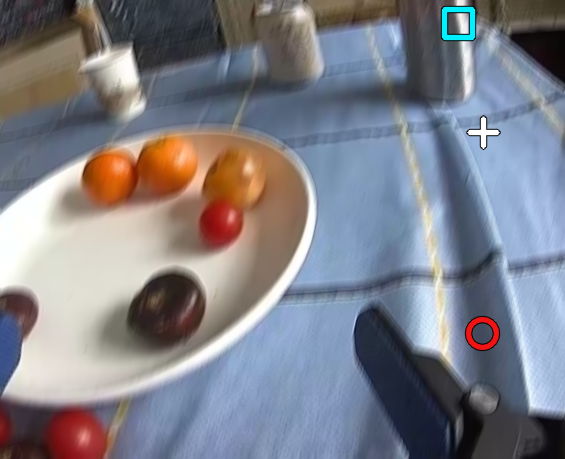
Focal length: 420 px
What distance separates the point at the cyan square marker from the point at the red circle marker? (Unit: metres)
0.264
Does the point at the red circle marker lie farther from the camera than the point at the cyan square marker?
no
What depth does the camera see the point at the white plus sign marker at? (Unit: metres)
0.312
